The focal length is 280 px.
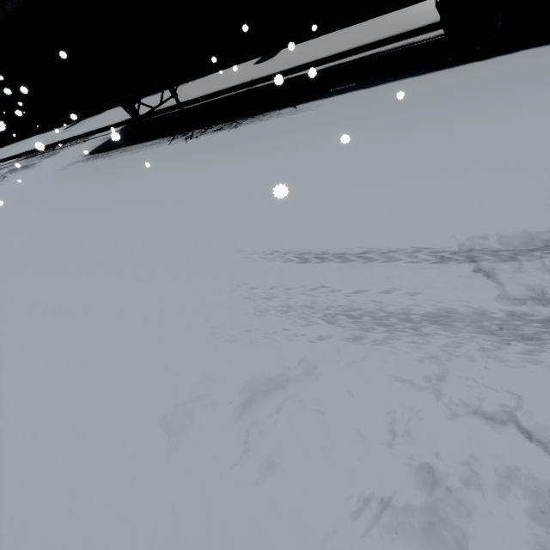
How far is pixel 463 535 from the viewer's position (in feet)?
4.39

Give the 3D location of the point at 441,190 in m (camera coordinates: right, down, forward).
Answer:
(1.87, -0.95, 3.09)

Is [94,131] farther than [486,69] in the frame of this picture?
Yes

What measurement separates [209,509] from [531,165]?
14.0 ft

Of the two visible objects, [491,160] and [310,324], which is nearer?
[310,324]

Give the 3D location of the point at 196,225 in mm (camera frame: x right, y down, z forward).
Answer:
(-1210, -760, 4230)

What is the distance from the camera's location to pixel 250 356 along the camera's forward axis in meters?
2.38

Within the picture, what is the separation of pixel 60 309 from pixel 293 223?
3.38 m

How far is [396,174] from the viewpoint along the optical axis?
355 cm

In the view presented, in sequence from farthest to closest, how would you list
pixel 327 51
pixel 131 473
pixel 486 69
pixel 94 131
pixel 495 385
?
pixel 94 131, pixel 327 51, pixel 486 69, pixel 131 473, pixel 495 385

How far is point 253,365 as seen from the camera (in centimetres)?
230

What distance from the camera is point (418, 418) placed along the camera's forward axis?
170cm

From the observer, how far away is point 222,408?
2.12 meters

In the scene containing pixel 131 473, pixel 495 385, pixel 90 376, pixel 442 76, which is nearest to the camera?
pixel 495 385

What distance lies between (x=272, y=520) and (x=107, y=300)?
10.3 ft

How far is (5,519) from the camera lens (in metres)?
2.06

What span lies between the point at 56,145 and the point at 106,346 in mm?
16791

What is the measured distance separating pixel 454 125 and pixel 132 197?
19.7 ft

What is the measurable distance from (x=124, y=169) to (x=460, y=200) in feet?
26.5

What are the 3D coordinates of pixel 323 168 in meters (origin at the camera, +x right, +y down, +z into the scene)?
(0.75, -1.63, 4.23)

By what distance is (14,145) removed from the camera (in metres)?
20.1

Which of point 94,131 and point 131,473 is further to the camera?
point 94,131

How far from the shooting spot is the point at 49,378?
293 cm
